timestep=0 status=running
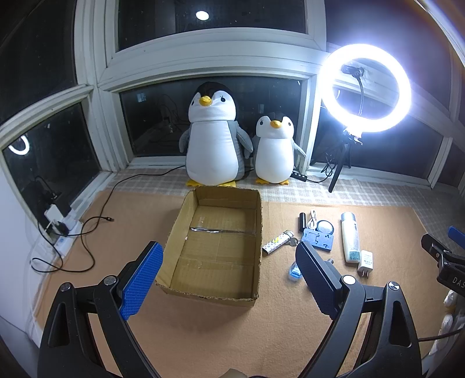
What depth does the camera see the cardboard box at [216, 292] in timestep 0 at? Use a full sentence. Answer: In camera coordinates, the cardboard box at [216, 292] in timestep 0 has a depth of 29.0 centimetres.
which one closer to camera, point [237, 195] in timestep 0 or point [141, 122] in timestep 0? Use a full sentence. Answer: From the camera's viewpoint, the closer of point [237, 195] in timestep 0 and point [141, 122] in timestep 0 is point [237, 195] in timestep 0.
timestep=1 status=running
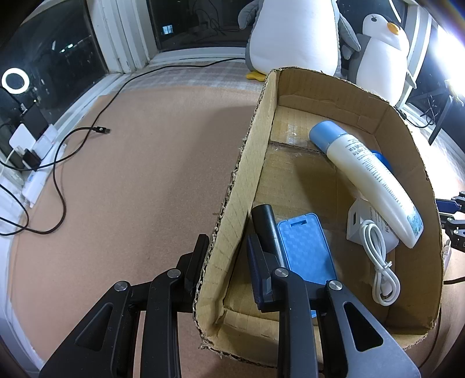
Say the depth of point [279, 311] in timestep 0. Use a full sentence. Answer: The camera is separated from point [279, 311] in timestep 0 by 26.1 centimetres.
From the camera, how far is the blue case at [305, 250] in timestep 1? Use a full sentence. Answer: From the lens, the blue case at [305, 250] in timestep 1 is about 11.8 centimetres away.
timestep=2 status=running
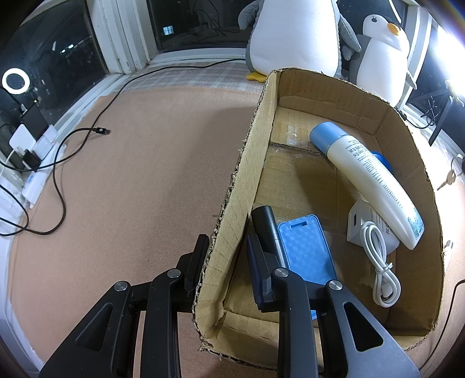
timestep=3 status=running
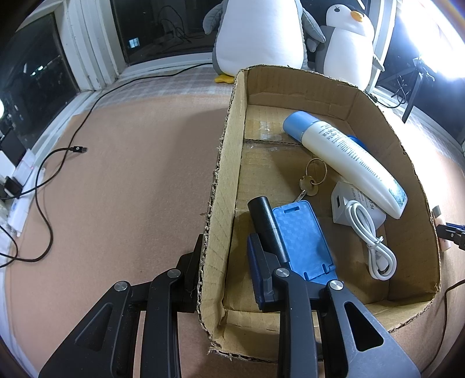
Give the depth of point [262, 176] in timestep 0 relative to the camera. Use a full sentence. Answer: The estimated depth of point [262, 176] in timestep 0 from the camera is 52.8 centimetres.
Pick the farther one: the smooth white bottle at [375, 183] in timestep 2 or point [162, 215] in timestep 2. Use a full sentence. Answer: Comparing how far the smooth white bottle at [375, 183] in timestep 2 and point [162, 215] in timestep 2 are from the camera, the farther is point [162, 215] in timestep 2.
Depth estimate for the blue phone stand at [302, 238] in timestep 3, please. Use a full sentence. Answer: As far as I can tell, the blue phone stand at [302, 238] in timestep 3 is 12.4 centimetres from the camera.
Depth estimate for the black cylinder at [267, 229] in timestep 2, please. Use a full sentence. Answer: In camera coordinates, the black cylinder at [267, 229] in timestep 2 has a depth of 11.9 centimetres.
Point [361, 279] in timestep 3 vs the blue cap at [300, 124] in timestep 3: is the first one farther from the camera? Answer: No.
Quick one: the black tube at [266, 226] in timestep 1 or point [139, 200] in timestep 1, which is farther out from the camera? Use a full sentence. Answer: Ranking point [139, 200] in timestep 1 and the black tube at [266, 226] in timestep 1 by depth, the farther comes out as point [139, 200] in timestep 1.
